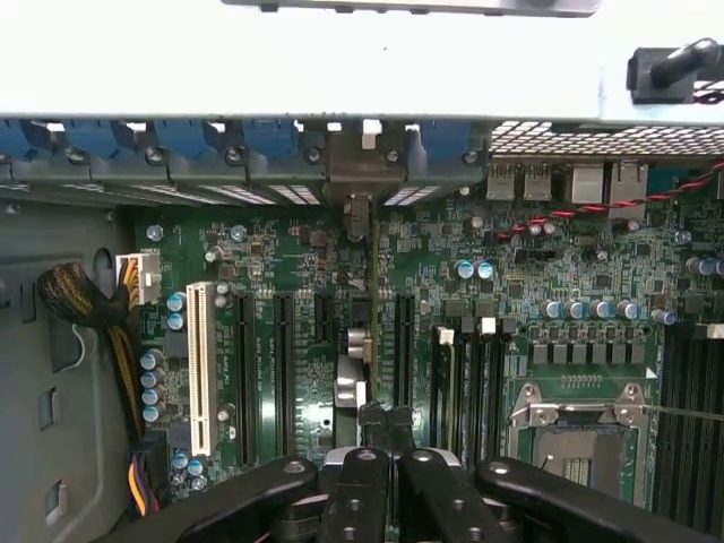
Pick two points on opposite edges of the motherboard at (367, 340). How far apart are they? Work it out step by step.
Physical size ≈ 27.4 cm
Endpoints: (141, 336), (662, 347)
Apparent size = √((662 - 141)² + (347 - 336)²) = 521 px
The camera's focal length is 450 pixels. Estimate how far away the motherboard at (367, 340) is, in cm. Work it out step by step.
Depth = focal length × physical size / apparent size = 450 × 27.4 / 521 = 23.7 cm
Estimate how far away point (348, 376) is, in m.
0.168
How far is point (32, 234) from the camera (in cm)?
16.0
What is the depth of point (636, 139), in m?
0.158
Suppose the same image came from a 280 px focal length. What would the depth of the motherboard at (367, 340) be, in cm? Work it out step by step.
Depth = focal length × physical size / apparent size = 280 × 27.4 / 521 = 14.7 cm
